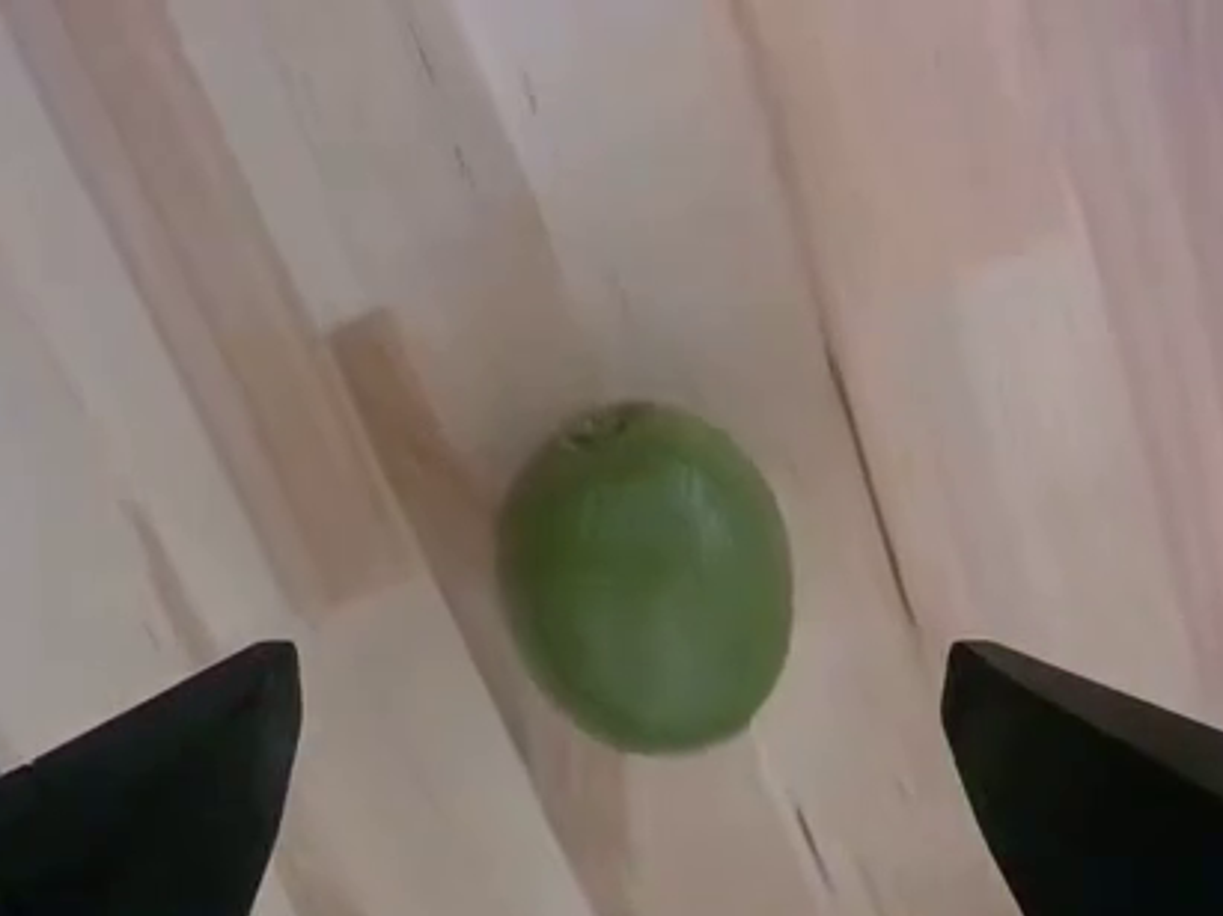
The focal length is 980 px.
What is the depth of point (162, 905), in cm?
7.6
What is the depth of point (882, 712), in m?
0.197
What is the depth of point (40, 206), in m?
0.168
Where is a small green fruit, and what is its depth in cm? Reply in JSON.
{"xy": [641, 524], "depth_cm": 14.8}
